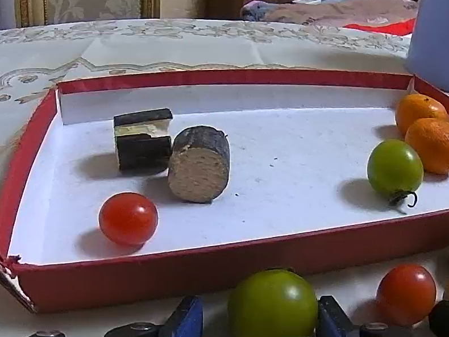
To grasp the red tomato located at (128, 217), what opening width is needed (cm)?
about 2.8 centimetres
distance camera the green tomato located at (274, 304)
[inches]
about 5.4 inches
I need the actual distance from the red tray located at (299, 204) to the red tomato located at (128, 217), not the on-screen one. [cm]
about 9.7 centimetres
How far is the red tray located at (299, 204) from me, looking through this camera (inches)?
about 9.4 inches
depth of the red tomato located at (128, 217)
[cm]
about 18.6 centimetres
